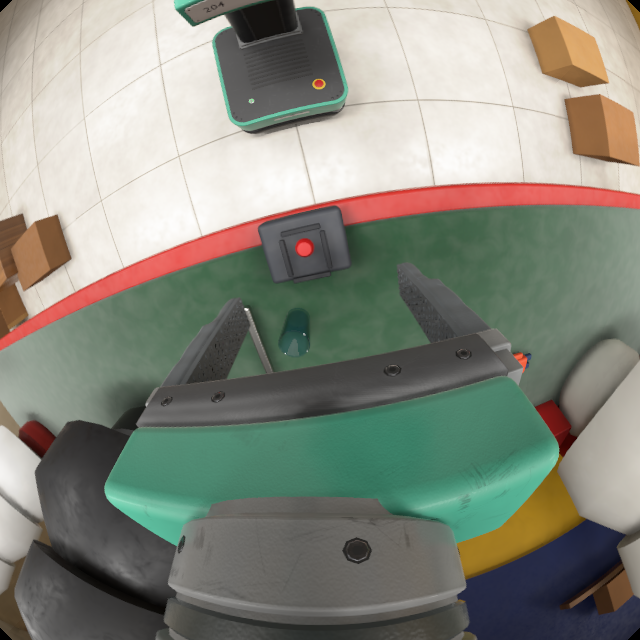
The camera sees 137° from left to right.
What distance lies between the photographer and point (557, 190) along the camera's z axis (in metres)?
0.369

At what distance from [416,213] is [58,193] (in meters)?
2.109

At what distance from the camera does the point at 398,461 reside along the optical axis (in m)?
0.044

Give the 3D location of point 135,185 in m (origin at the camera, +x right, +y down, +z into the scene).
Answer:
(-1.001, -0.730, 1.083)

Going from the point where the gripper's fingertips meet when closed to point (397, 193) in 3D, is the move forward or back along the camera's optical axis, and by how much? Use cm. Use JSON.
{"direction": "forward", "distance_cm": 22.1}

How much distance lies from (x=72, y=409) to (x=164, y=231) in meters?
0.994

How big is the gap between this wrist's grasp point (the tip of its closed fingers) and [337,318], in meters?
0.325

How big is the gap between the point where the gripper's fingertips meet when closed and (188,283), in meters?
0.387

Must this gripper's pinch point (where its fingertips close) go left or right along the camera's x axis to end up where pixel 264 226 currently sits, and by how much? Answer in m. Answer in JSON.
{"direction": "left", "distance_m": 0.083}

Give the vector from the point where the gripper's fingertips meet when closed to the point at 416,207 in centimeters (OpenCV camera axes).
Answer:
(16.7, -17.8, 23.1)

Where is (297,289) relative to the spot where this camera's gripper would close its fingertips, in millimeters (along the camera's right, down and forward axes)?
(-41, -38, 295)

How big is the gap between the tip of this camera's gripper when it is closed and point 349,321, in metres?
0.332

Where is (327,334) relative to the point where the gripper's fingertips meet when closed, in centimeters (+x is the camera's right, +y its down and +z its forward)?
(1.5, 4.5, 34.0)

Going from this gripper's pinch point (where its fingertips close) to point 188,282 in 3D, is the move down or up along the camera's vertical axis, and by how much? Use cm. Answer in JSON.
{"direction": "up", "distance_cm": 5.5}

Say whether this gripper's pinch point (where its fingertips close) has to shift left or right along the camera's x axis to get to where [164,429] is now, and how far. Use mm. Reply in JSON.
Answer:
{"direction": "left", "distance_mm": 44}

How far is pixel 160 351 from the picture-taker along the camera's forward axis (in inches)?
21.66

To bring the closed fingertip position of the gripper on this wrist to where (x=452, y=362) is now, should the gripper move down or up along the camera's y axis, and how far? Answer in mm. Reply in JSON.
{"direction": "down", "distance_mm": 28}

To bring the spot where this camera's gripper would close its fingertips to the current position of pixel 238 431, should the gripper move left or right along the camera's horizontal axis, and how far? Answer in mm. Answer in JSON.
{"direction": "left", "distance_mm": 20}

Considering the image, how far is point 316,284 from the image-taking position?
18.72 inches

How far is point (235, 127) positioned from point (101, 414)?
52.57 inches
